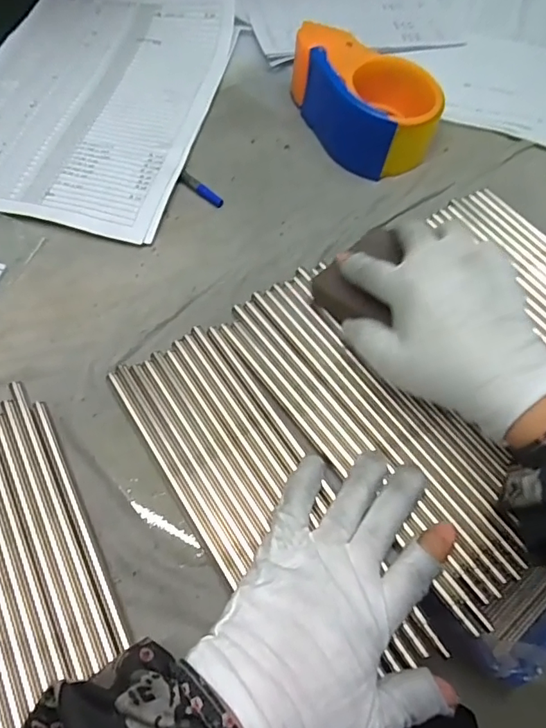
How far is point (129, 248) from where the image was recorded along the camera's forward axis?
375 millimetres

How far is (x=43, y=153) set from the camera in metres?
0.408

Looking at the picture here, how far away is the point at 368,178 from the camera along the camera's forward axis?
421mm

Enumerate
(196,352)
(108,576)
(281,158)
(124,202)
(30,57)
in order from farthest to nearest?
(30,57)
(281,158)
(124,202)
(196,352)
(108,576)

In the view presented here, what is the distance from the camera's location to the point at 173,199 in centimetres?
40.1

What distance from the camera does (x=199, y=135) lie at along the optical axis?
17.02 inches

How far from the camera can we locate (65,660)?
0.250 meters

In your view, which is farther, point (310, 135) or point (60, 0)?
point (60, 0)

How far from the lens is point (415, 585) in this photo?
256mm

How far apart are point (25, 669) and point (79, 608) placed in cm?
3.5

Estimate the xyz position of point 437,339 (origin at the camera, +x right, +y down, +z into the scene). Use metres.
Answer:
(0.085, -0.012, 0.258)

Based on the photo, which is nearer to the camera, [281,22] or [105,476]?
[105,476]

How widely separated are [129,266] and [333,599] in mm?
263

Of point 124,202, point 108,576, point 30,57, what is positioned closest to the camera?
point 108,576

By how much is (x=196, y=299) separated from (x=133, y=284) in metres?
0.048

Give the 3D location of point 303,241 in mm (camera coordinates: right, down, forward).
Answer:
(23, -94, 384)

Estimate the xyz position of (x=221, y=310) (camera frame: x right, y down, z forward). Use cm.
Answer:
(-3.6, -3.8, 35.2)

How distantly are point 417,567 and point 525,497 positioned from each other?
65 millimetres

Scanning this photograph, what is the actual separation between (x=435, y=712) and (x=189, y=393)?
212 mm

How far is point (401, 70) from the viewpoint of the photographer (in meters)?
0.400

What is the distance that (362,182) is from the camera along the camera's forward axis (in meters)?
0.420

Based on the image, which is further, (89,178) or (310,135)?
(310,135)

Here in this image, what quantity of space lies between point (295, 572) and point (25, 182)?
35.3cm
